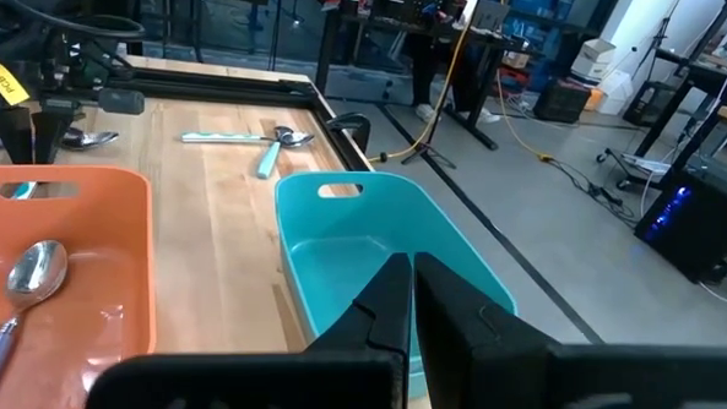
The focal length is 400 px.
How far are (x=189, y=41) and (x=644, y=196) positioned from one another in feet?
12.883

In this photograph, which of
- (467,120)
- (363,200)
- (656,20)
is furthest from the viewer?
(656,20)

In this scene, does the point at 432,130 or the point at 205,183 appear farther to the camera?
the point at 432,130

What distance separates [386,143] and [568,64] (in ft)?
11.503

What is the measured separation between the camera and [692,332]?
1796mm

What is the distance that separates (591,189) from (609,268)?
1054 millimetres

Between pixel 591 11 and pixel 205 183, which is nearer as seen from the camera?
pixel 205 183

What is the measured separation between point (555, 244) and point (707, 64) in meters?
2.113

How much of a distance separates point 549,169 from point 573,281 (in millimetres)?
1397

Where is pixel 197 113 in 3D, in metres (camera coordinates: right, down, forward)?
(-0.246, -0.136, 0.598)

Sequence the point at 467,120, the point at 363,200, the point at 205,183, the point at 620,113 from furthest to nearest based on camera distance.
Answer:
the point at 620,113, the point at 467,120, the point at 205,183, the point at 363,200

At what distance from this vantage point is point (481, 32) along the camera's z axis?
2.575m

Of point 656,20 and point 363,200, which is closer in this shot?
point 363,200

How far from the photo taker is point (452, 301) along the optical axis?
0.074m

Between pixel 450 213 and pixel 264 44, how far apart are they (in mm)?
2654

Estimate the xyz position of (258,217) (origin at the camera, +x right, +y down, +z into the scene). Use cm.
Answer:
(-11.3, 1.4, 43.3)

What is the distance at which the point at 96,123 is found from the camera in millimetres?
514

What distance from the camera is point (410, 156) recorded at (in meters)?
2.712

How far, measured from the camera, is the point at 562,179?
9.744ft

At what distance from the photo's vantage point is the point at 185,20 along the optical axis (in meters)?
3.368

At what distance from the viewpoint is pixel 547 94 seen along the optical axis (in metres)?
4.161

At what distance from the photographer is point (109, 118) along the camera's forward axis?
20.85 inches

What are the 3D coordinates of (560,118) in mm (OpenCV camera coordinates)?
(2171, -951, 4298)
